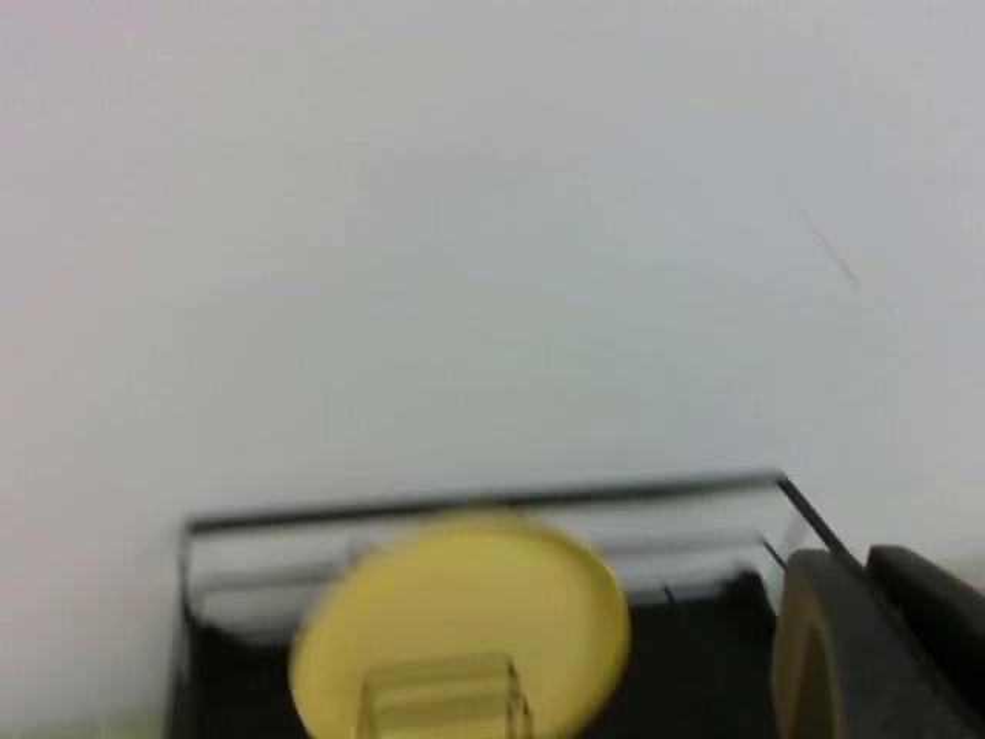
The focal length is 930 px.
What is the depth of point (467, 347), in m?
0.578
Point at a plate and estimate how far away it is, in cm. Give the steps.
Position in the image: (487, 619)
Endpoints: (303, 625), (628, 625)
Apparent size = 628 - 303 = 325 px
Physical size: about 19.3 cm
Distance = focal length * physical size / apparent size = 930 * 19.3 / 325 = 55.2 cm
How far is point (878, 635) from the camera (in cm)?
8.8
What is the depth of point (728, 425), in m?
0.670
